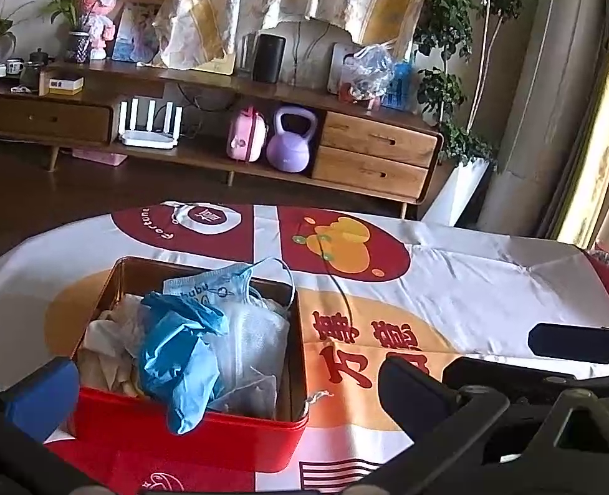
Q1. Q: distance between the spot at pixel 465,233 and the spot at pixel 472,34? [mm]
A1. Approximately 1371 mm

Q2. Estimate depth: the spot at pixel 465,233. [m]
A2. Approximately 0.887 m

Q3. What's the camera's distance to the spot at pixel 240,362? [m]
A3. Approximately 0.361 m

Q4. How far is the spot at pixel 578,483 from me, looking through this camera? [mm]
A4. Approximately 54 mm

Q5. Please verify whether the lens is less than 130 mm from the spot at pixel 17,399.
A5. Yes

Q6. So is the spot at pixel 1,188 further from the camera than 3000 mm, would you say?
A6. No

